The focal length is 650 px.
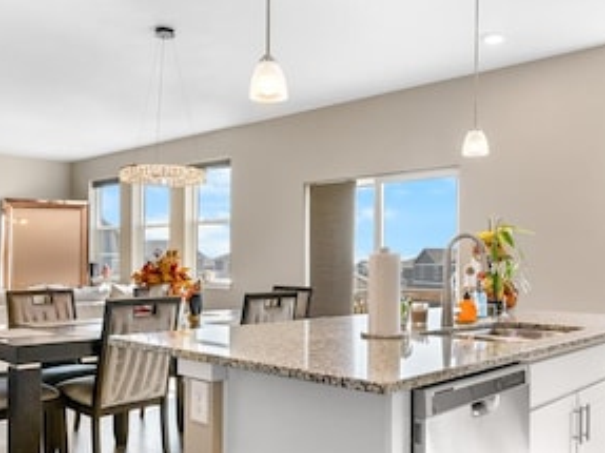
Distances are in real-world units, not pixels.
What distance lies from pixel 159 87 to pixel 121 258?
12.3ft

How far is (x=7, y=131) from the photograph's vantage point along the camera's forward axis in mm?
7552

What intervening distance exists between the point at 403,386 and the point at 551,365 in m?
0.94

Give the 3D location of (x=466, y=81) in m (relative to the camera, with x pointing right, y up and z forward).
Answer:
(1.34, 1.18, 5.24)

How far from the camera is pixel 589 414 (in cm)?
243

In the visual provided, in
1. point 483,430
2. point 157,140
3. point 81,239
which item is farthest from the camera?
point 81,239

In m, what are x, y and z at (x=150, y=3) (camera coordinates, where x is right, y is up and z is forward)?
(-0.87, 1.29, 3.78)

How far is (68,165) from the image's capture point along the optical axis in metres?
9.85

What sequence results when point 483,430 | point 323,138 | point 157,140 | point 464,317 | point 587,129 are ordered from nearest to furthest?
point 483,430 < point 464,317 < point 587,129 < point 323,138 < point 157,140

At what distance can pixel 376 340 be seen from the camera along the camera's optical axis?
7.31 ft

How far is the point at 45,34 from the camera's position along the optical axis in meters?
4.31

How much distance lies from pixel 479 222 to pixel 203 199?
12.1 feet

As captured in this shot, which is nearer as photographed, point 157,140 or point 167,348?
point 167,348

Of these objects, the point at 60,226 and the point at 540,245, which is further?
the point at 60,226

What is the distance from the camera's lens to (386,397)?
1.52m

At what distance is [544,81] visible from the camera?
4.75m

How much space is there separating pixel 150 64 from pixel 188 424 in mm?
3615

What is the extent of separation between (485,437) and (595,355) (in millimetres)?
1009

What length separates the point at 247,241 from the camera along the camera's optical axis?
6.93 metres

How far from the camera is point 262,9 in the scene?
389 centimetres

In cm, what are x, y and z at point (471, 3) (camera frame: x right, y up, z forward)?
(98, 129, 375)

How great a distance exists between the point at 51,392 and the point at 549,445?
8.52 ft
